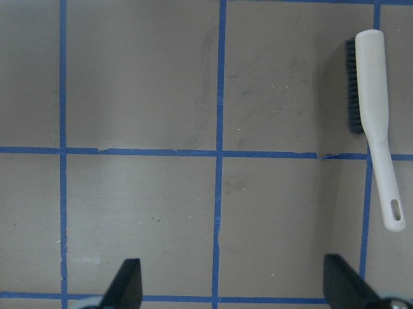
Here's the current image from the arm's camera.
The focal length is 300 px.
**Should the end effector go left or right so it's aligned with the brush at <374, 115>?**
right

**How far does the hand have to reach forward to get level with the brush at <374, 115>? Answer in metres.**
0.26m

